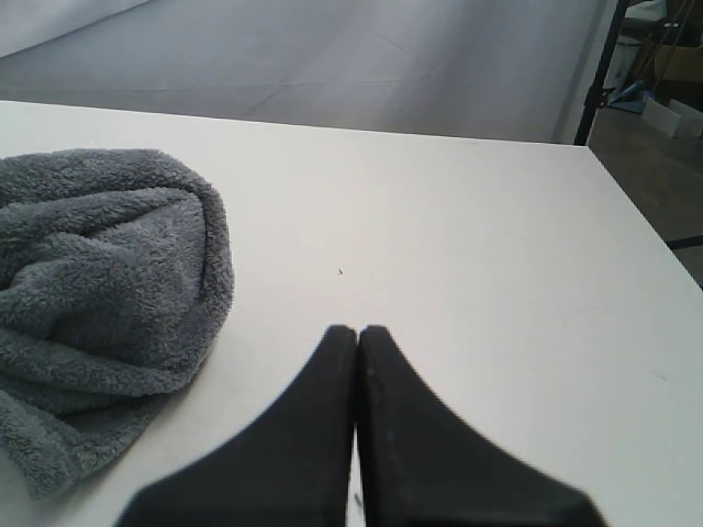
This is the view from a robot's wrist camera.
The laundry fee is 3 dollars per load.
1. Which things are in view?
A white table, a grey towel, dark gripper fingers, a pale backdrop and a black pole.
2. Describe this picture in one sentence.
A crumpled grey towel lies on the left side of a white table, with the dark gripper fingers at the bottom of the view.
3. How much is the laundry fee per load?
3 dollars
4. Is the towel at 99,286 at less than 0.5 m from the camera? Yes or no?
yes
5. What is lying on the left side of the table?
A crumpled grey towel
